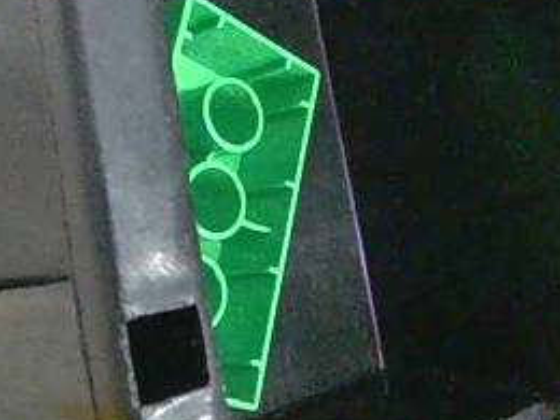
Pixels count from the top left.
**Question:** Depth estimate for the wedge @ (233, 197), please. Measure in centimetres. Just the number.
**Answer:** 15.0

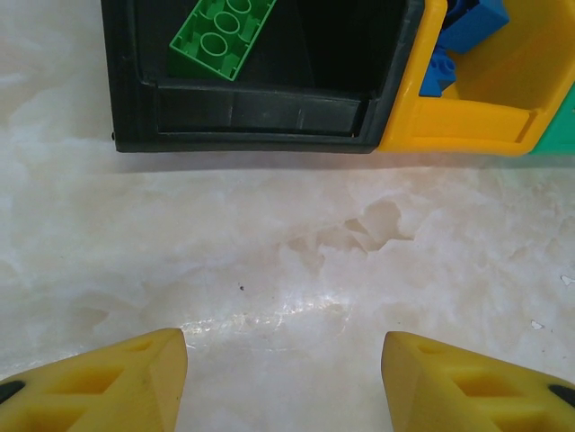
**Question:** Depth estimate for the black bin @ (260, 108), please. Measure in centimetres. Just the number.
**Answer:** 14.9

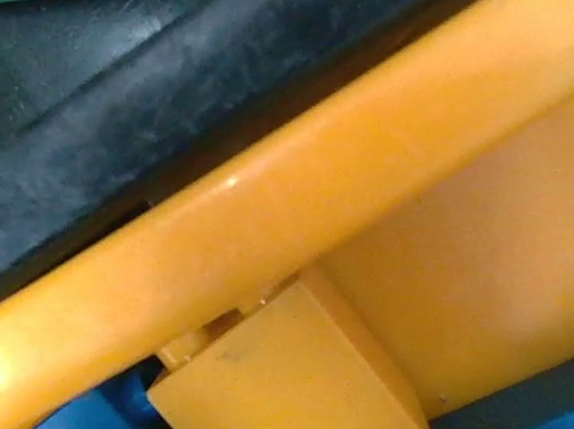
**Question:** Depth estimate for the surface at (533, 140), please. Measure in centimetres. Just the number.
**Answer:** 11.5

